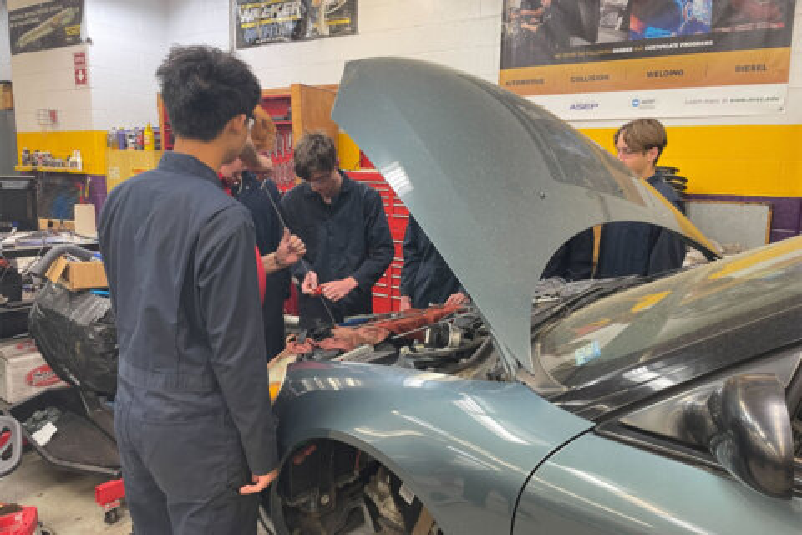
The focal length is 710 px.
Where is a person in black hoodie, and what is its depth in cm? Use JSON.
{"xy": [640, 234], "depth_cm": 310.4}
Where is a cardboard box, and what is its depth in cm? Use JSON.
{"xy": [77, 275], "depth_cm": 323.1}
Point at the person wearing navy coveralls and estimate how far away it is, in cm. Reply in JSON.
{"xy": [335, 236], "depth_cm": 351.5}
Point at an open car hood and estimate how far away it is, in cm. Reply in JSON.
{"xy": [490, 179], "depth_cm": 201.2}
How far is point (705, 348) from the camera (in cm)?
173.8
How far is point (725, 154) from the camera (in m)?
4.322
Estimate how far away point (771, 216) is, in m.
4.196
